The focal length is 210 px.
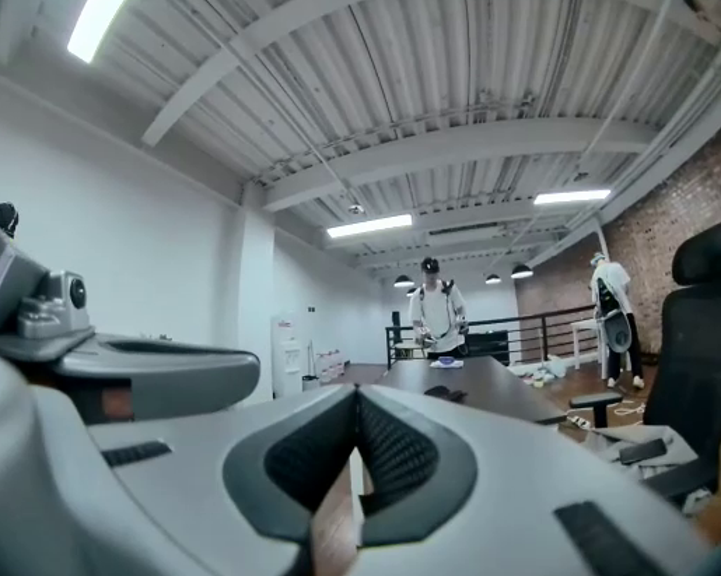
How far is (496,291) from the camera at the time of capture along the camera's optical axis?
214.41 inches

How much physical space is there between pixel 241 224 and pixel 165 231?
90.7 cm

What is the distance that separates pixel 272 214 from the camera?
275.3cm

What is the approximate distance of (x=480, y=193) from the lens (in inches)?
118.25

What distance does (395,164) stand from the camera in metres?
1.941

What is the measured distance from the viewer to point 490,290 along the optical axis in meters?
5.510

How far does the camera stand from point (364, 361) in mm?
5948

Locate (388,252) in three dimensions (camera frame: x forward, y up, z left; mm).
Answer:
(5514, 947, -746)

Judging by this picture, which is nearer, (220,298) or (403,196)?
(220,298)

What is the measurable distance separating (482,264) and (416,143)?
16.280ft

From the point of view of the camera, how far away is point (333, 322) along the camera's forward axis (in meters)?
4.644

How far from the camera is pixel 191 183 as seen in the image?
1827mm

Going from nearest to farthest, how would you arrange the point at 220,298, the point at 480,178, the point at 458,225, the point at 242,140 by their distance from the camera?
the point at 242,140 → the point at 220,298 → the point at 480,178 → the point at 458,225

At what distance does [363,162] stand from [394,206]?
1463mm

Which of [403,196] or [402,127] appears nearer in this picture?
[402,127]

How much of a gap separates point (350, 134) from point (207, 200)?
1839mm

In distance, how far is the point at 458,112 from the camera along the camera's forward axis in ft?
5.067

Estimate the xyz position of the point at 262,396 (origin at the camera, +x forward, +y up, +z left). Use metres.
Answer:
(2.394, -1.393, 1.232)

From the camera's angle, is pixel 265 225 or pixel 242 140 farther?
pixel 265 225

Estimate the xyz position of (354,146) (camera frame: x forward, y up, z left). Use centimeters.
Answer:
(206.2, 158.5, 5.8)

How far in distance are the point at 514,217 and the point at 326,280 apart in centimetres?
388.2

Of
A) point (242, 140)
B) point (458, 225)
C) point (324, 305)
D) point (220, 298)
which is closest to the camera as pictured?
point (242, 140)

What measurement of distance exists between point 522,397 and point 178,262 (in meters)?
2.891
